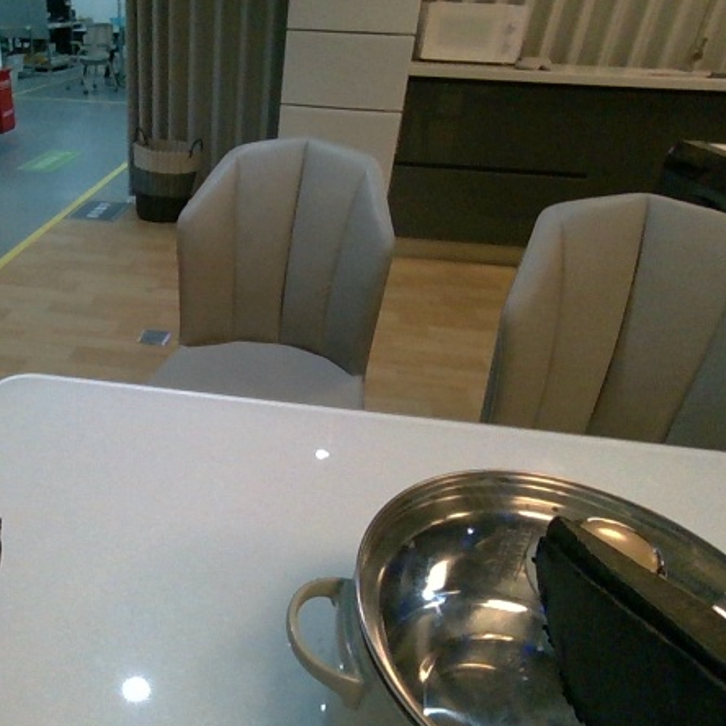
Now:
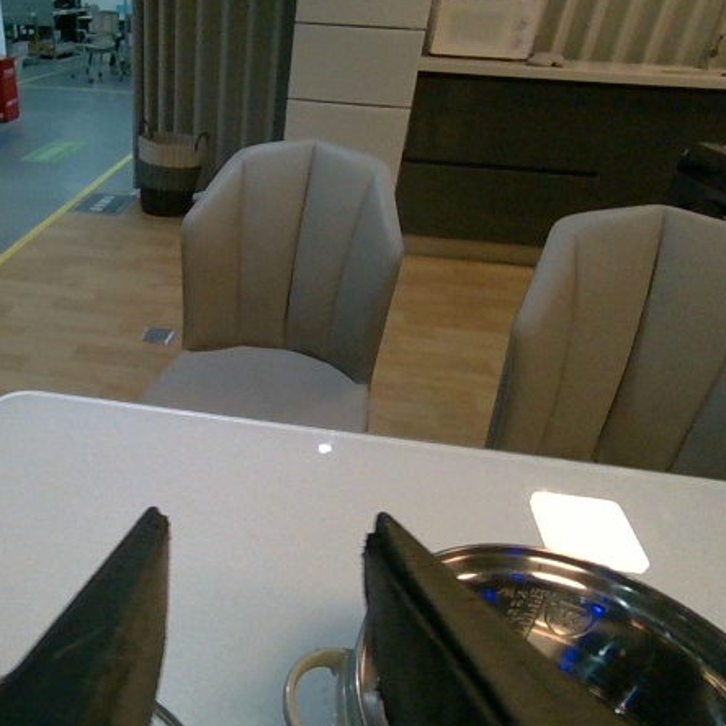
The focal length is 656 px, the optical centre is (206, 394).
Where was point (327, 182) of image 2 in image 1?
[320, 176]
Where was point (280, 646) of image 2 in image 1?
[278, 599]
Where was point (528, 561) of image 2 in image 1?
[514, 501]
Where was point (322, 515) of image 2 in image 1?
[318, 483]
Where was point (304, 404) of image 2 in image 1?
[300, 395]
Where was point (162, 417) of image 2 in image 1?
[161, 396]
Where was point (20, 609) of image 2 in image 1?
[25, 568]
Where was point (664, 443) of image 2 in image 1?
[653, 427]
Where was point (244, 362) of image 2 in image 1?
[240, 356]
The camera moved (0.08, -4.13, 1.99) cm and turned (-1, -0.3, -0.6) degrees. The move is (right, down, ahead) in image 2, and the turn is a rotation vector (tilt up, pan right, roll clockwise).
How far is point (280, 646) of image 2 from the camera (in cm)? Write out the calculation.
Same point in image 1: (278, 599)
Lens distortion: small
Without the rotation = (278, 599) rotated by (1, 0.3, 0.6) degrees = (279, 587)
Parallax in y = 587 - 646 = -59 px
Pixels from centre = 587 - 394 = 193 px
Depth = (focal length · move down - pixels from centre · move ahead) / parallax = (656 · (-4.13) - 193 · 1.99) / (-59) = (-2709.28 - 384.07) / (-59) = -3093.35 / (-59) = 52.4 cm
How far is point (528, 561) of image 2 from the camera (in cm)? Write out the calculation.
Same point in image 1: (514, 501)
Lens distortion: small
Without the rotation = (514, 501) rotated by (1, 0.3, 0.6) degrees = (516, 493)
Parallax in y = 493 - 561 = -68 px
Pixels from centre = 493 - 394 = 99 px
Depth = (focal length · move down - pixels from centre · move ahead) / parallax = (656 · (-4.13) - 99 · 1.99) / (-68) = (-2709.28 - 197.01) / (-68) = -2906.29 / (-68) = 42.7 cm
